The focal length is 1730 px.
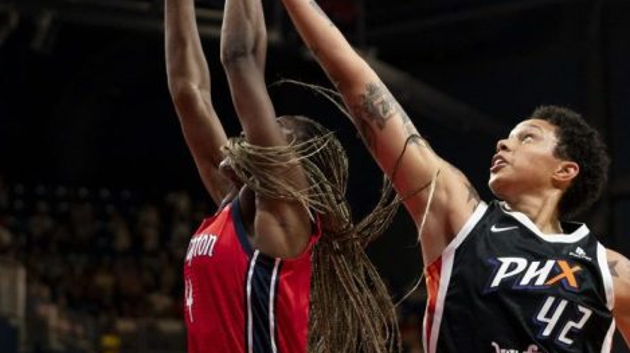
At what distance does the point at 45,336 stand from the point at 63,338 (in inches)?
12.0

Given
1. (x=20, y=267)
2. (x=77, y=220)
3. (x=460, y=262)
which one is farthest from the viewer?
(x=77, y=220)

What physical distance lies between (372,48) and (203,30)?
221 cm

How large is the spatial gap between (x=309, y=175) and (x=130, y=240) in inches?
634

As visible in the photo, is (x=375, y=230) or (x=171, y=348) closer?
(x=375, y=230)

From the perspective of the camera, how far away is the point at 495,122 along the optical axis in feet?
72.9

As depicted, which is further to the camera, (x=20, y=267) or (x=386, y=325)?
(x=20, y=267)

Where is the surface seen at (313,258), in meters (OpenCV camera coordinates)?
(0.00, 0.26, 5.50)

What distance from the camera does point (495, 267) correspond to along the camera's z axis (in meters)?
4.71

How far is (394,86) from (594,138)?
1512 centimetres

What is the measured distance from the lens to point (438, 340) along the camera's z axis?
4.68 metres

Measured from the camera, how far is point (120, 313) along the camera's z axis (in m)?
19.5

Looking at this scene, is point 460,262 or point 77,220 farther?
point 77,220

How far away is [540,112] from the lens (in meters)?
5.22

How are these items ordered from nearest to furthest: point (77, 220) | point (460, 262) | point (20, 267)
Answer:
point (460, 262) < point (20, 267) < point (77, 220)

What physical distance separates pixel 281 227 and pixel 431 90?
15.9 meters

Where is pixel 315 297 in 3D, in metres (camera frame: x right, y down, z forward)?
(0.00, 0.39, 5.56)

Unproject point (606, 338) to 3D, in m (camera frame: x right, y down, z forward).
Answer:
(0.82, 0.46, 4.84)

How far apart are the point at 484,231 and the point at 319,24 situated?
2.42ft

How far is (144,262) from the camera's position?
2029 centimetres

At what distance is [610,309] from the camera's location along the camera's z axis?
4857mm

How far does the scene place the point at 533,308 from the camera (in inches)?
184

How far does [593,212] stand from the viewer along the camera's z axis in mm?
21277
